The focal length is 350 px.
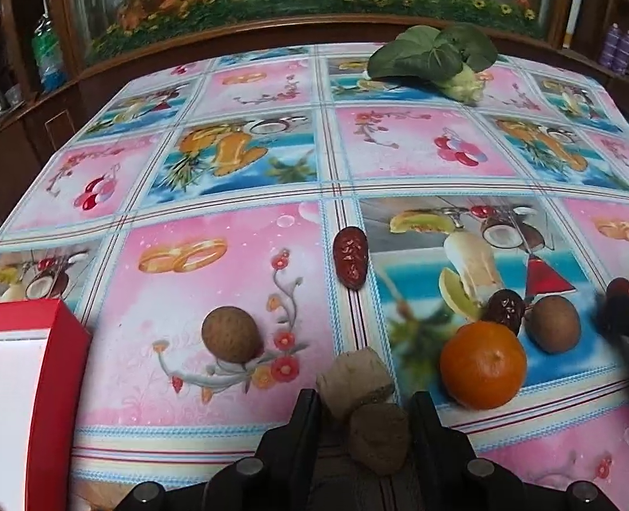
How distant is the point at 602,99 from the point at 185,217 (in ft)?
2.002

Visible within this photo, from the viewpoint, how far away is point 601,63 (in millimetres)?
937

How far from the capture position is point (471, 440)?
10.8cm

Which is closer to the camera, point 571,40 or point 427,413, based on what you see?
point 427,413

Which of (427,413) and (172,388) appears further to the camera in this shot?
(172,388)

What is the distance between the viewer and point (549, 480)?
9.0 centimetres

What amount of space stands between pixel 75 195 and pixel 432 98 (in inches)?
13.95

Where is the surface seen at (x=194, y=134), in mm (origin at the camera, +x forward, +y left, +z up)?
(298, 111, 112)

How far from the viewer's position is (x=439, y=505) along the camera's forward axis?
2.28 inches

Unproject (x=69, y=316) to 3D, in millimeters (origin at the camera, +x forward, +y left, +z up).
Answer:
(134, 115, -22)

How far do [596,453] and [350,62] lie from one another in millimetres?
457

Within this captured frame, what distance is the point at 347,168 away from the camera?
0.236 m

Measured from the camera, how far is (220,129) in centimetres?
29.9

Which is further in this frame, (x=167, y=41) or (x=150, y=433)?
(x=167, y=41)

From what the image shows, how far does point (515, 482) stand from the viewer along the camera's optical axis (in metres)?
0.056

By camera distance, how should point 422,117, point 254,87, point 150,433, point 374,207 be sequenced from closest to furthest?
point 150,433 < point 374,207 < point 422,117 < point 254,87

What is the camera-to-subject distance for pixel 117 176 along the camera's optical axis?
0.866 ft

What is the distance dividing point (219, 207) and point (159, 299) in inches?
2.83

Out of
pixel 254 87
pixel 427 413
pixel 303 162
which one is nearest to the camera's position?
pixel 427 413

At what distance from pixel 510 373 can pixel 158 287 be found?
16.7 centimetres

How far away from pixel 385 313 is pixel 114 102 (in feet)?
1.574

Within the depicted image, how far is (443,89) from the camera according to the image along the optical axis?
33.7 centimetres

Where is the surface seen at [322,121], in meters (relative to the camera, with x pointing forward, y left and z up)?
(0.295, -0.004, 0.117)
